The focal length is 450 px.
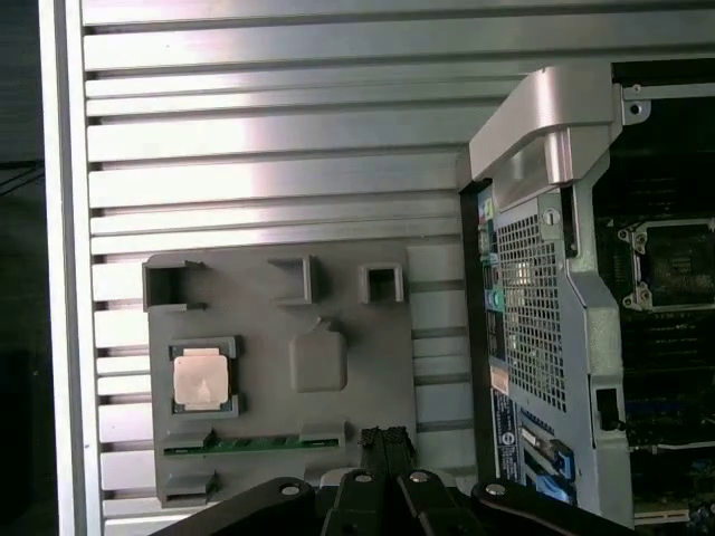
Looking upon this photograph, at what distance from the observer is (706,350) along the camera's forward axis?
361mm

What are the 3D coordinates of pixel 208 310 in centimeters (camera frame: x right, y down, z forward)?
(-12.2, 3.2, 36.9)

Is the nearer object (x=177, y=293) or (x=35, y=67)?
(x=177, y=293)

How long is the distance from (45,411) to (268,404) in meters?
1.145

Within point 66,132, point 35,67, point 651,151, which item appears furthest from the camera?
point 35,67

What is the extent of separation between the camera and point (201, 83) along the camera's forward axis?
0.381 m

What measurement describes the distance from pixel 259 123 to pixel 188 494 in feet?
1.013

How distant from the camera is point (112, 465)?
1.213 feet

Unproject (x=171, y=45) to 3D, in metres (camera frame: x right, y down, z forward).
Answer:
(-0.160, -0.198, 0.382)

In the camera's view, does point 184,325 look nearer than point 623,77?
No

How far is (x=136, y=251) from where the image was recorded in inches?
14.84

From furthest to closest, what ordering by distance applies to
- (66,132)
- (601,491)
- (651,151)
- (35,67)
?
(35,67)
(66,132)
(651,151)
(601,491)

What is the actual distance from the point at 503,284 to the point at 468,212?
7.3 centimetres

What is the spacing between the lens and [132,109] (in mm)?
380

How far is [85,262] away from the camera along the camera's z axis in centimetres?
37.5

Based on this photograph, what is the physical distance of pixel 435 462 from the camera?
1.229ft

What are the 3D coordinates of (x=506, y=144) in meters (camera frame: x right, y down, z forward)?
(0.088, -0.074, 0.256)

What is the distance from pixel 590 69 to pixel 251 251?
0.268m

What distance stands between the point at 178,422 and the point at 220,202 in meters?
0.187

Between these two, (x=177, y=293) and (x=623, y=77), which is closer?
(x=623, y=77)

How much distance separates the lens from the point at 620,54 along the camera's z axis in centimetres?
38.9

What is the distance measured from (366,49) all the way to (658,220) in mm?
285

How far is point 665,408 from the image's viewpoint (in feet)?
1.145
